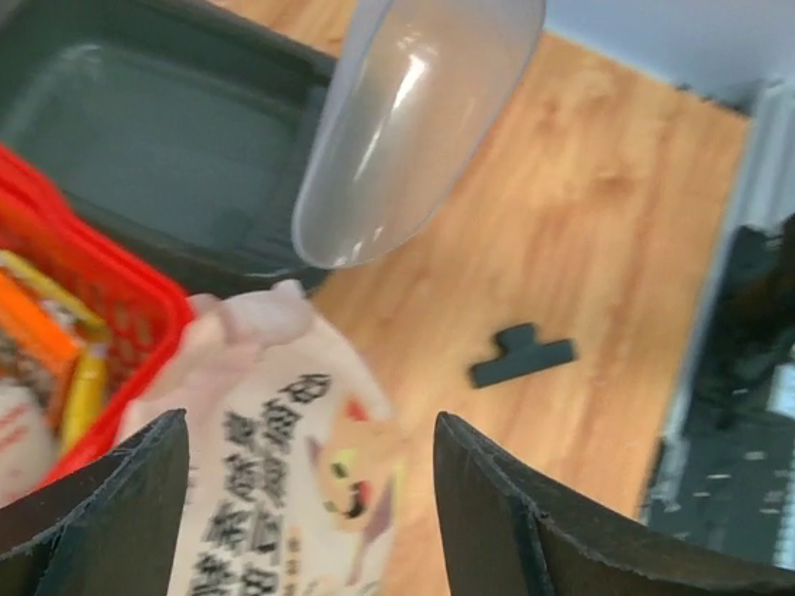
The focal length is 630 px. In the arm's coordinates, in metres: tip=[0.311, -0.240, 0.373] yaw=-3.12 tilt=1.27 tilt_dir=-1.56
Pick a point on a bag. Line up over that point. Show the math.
Bag: pixel (284, 537)
Going straight down, the gripper lands at: (297, 524)
Gap right in the picture ≈ -0.007 m
Gap up in the picture ≈ -0.008 m
Picture right, in the arm's axes = (cos(yaw), sin(yaw)) = (cos(-3.12), sin(-3.12)) = (-1.000, -0.022)
Picture up, in the arm's axes = (-sin(yaw), cos(yaw)) = (0.022, -1.000)
Move = gap right · picture right + gap up · picture up = -0.007 · (-1.000, -0.022) + (-0.008) · (0.022, -1.000) = (0.007, 0.008) m
New position = tip + move = (0.311, -0.240) + (0.007, 0.008) = (0.318, -0.232) m
Distance to move = √(0.007² + 0.008²) = 0.011 m
Already lined up (within 0.02 m)? 0.011 < 0.02, so yes
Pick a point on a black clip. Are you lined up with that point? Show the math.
Black clip: pixel (531, 357)
Going straight down, the gripper lands at: (297, 524)
Gap right in the picture ≈ 0.206 m
Gap up in the picture ≈ 0.162 m
Picture right, in the arm's axes = (cos(yaw), sin(yaw)) = (cos(-3.12), sin(-3.12)) = (-1.000, -0.022)
Picture up, in the arm's axes = (-sin(yaw), cos(yaw)) = (0.022, -1.000)
Move = gap right · picture right + gap up · picture up = 0.206 · (-1.000, -0.022) + 0.162 · (0.022, -1.000) = (-0.202, -0.167) m
New position = tip + move = (0.311, -0.240) + (-0.202, -0.167) = (0.109, -0.407) m
Distance to move = √((-0.202)² + (-0.167)²) = 0.262 m
Lined up (within 0.02 m)? 0.262 ≥ 0.02, so no
